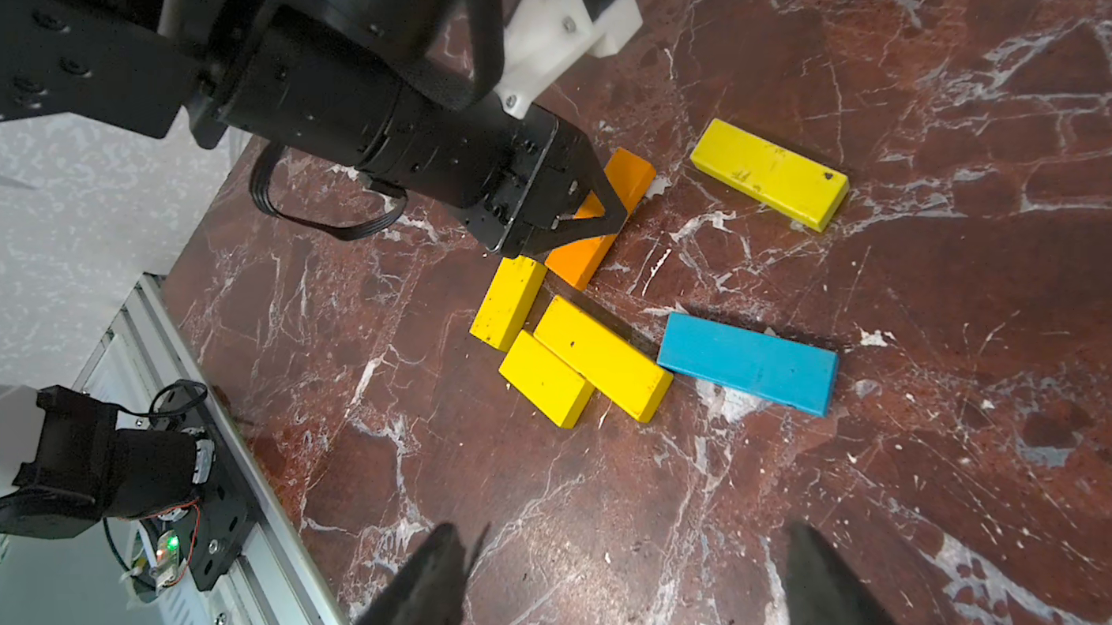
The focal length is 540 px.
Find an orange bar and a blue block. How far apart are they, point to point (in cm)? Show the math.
Orange bar: at (629, 172), depth ≈ 34.7 cm
Blue block: at (766, 366), depth ≈ 27.1 cm
Gap across the image ≈ 12.2 cm
Depth gap = 34.7 - 27.1 = 7.6 cm
Distance = √(gap across the image² + depth gap²) = √(12.2² + 7.6²) = 14.4 cm
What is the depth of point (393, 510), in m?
0.368
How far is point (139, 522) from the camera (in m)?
0.459
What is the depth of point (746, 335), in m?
0.280
